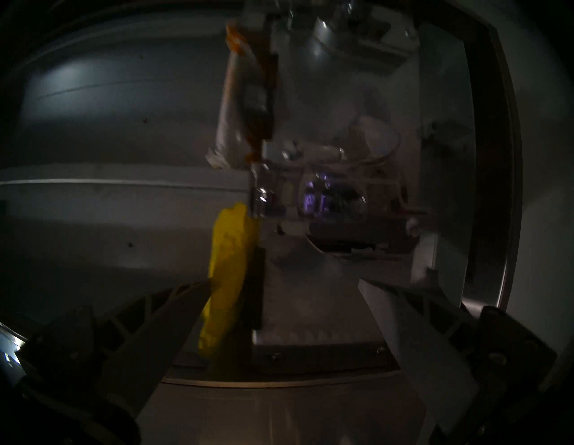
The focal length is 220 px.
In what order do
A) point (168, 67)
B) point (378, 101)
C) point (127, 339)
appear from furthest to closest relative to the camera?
point (168, 67) > point (378, 101) > point (127, 339)

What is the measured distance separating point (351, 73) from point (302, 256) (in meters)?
0.115

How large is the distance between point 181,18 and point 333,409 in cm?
29.4

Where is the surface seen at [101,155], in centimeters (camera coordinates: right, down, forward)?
(-18.5, -6.7, 18.9)

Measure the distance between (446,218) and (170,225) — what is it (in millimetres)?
233

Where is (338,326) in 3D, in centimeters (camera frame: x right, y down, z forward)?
(3.3, 6.6, 13.6)

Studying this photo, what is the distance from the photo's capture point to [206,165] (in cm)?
20.4

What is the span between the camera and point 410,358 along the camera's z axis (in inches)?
2.80

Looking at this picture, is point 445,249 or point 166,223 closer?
point 445,249

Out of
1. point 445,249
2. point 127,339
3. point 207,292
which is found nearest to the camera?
point 127,339

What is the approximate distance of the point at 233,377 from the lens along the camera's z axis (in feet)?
0.388

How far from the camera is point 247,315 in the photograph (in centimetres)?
13.2

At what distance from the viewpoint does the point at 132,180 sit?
12.1cm

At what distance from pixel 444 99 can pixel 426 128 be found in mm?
51

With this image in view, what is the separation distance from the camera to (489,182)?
0.136 metres

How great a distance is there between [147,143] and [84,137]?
0.076 m

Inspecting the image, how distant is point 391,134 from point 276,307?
0.398 ft

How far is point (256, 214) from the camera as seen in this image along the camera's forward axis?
0.111 metres

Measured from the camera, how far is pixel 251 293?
13.1 cm

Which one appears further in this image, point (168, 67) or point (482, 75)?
point (168, 67)

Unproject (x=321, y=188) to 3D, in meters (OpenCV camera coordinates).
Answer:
(0.018, -0.017, 0.108)

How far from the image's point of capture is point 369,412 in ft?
0.467

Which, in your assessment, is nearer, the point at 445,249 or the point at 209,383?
the point at 209,383
